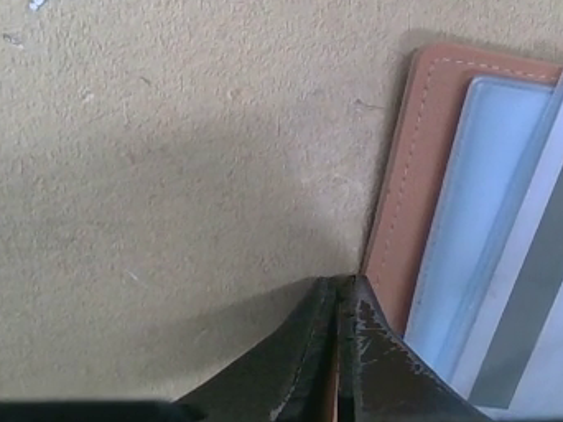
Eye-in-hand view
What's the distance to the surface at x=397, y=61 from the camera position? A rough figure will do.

13 centimetres.

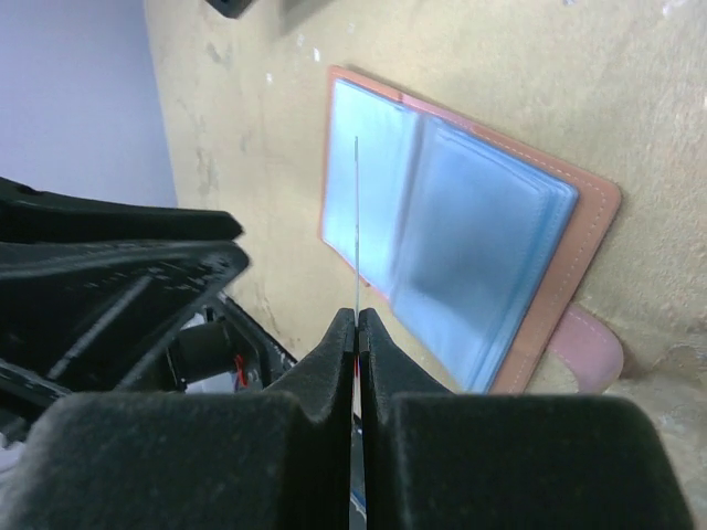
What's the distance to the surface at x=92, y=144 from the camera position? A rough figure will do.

63 centimetres.

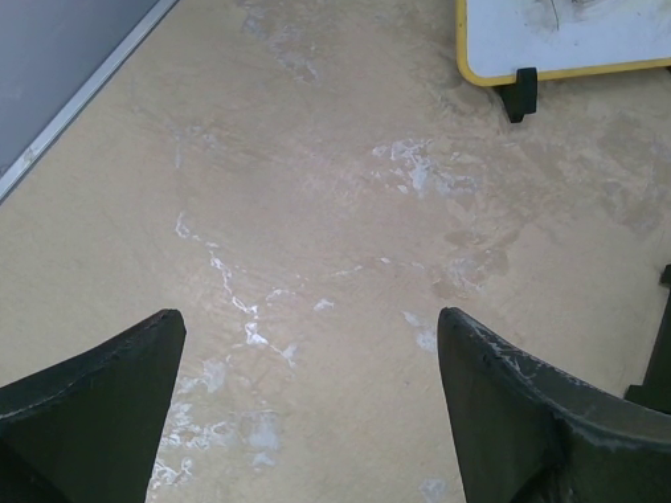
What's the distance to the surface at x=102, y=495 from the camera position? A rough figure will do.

10 centimetres.

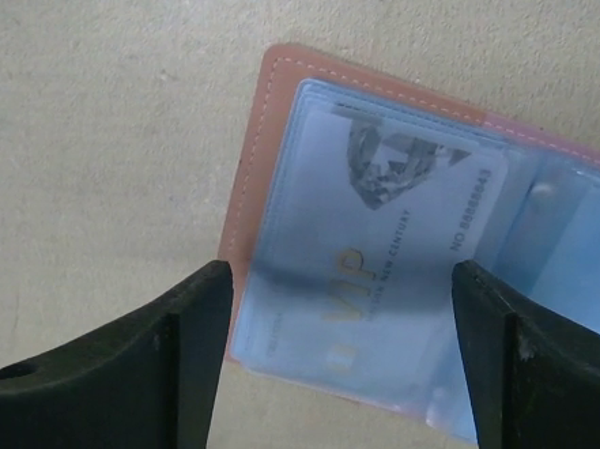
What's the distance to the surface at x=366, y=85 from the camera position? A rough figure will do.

14 centimetres.

